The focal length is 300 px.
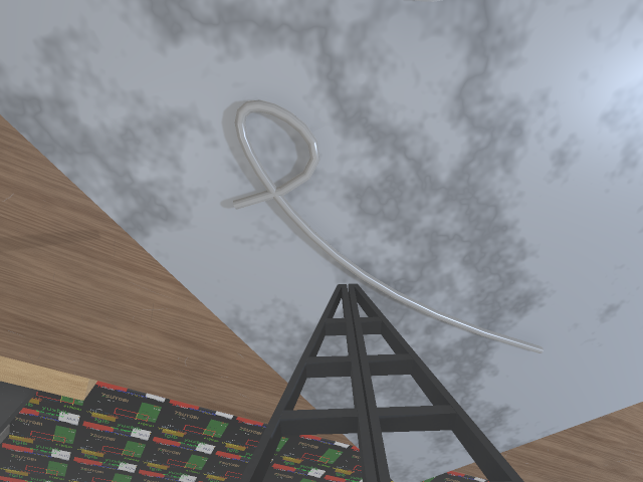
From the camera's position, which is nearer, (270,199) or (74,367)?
(270,199)

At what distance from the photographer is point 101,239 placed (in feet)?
0.670

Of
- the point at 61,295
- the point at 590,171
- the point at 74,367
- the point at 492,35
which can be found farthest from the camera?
the point at 74,367

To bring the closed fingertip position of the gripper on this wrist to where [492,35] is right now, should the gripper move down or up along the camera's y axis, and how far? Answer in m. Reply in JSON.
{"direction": "up", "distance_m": 0.130}

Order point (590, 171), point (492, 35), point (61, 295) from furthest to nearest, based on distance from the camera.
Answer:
1. point (61, 295)
2. point (590, 171)
3. point (492, 35)

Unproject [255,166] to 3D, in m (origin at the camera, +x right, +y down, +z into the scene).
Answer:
(-0.039, -0.045, 0.180)

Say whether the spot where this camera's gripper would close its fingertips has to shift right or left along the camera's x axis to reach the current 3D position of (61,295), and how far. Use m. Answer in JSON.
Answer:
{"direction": "left", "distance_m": 0.203}

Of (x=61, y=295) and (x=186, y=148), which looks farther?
(x=61, y=295)

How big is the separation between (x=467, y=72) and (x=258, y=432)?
2049mm

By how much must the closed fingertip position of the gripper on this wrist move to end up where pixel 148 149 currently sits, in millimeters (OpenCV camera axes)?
(-113, -75, 55)

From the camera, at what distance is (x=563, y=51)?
0.166 meters

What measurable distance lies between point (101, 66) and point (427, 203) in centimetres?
20.3

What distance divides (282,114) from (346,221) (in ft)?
0.258

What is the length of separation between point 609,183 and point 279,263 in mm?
231

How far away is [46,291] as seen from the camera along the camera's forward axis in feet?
0.726

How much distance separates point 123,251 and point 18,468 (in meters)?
2.694

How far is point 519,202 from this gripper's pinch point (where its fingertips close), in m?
0.156

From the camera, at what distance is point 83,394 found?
1.135m

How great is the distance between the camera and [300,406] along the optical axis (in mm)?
294

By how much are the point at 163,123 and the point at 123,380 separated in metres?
0.229

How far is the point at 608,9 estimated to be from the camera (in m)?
0.158

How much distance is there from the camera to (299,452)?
1.872 m

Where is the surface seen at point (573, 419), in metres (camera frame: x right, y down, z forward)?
(0.271, 0.192, 0.325)

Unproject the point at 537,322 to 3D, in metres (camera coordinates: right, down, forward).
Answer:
(0.184, 0.070, 0.258)

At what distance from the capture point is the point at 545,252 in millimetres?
225

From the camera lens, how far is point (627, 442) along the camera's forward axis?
352 millimetres
